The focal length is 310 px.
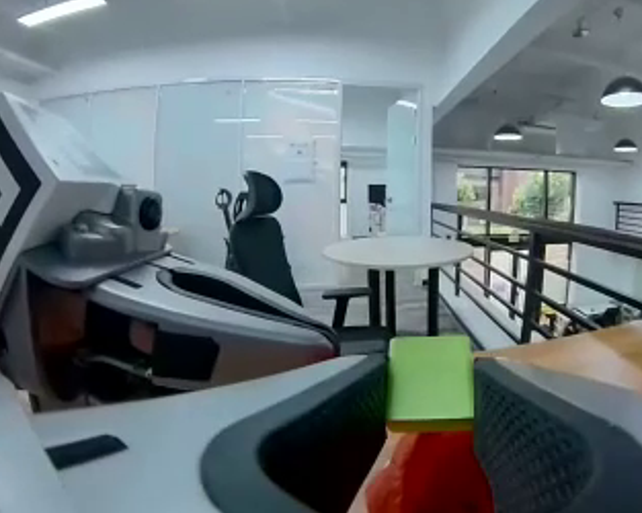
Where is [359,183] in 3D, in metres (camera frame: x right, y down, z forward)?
(0.747, -1.474, 6.229)

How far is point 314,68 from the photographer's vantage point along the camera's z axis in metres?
3.321

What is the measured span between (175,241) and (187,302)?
13.981 ft

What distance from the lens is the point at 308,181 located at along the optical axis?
3600 millimetres

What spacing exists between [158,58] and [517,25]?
13.790 feet

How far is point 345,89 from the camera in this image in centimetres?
366.7

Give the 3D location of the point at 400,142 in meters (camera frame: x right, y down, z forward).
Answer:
(0.997, -1.505, 3.837)

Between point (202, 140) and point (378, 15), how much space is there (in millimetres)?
2570

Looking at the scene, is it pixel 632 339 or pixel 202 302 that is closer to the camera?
pixel 202 302

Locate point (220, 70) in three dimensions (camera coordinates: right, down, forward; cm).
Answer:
(-133.5, -215.1, 350.3)

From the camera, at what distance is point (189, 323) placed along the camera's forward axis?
0.444ft

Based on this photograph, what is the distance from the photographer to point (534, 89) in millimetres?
4590

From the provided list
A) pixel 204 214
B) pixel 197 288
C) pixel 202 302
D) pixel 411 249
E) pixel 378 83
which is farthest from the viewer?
pixel 204 214

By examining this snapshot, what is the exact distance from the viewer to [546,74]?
3918 mm

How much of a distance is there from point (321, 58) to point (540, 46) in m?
3.259

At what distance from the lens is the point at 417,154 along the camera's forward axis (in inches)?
134.22

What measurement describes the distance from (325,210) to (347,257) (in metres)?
1.882

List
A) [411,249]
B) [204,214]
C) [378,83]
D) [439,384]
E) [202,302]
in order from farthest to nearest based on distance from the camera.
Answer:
[204,214] → [378,83] → [411,249] → [202,302] → [439,384]

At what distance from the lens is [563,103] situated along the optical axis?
4679 mm

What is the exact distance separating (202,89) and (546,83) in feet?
19.113

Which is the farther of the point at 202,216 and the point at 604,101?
the point at 202,216

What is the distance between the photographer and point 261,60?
11.141 feet

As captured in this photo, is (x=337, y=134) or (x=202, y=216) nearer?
(x=337, y=134)
